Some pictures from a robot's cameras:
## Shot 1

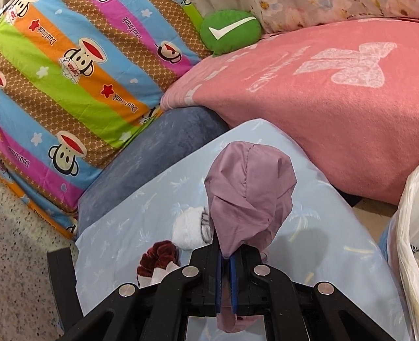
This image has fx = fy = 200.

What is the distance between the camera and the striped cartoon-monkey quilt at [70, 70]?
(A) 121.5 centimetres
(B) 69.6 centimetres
(B)
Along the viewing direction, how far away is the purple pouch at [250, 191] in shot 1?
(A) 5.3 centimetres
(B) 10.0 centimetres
(B)
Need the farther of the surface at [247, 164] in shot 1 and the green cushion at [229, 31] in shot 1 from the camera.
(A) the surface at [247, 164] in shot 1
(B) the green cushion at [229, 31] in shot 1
(B)
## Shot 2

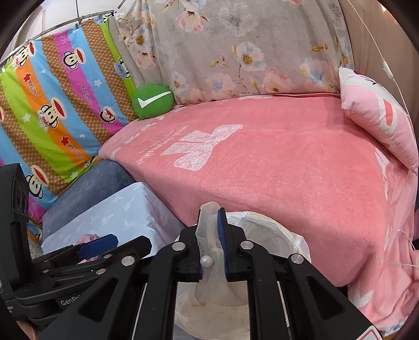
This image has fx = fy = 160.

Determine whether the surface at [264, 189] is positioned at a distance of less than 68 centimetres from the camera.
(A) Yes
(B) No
(A)
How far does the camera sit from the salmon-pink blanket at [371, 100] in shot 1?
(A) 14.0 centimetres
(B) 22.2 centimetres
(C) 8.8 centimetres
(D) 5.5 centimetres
(B)
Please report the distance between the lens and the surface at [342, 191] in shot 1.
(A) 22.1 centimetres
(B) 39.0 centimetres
(B)
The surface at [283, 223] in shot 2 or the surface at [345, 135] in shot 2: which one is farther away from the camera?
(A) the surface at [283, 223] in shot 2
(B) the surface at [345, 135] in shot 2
(B)
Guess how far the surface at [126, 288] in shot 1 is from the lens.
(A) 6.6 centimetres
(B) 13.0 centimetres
(A)
